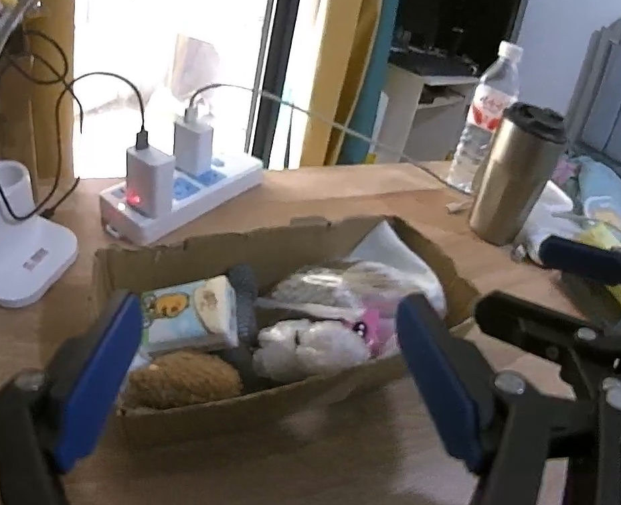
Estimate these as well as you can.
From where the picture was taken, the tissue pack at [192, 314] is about 9.8 inches away.
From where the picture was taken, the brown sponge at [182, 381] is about 7.6 inches away.
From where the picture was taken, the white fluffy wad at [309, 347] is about 9.1 inches away.
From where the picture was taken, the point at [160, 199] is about 13.6 inches away.
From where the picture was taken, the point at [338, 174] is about 21.5 inches away.
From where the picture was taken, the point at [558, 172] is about 64.9 inches away.
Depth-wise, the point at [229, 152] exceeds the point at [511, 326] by 13.2 inches.
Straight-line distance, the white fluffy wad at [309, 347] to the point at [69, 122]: 17.1 inches.
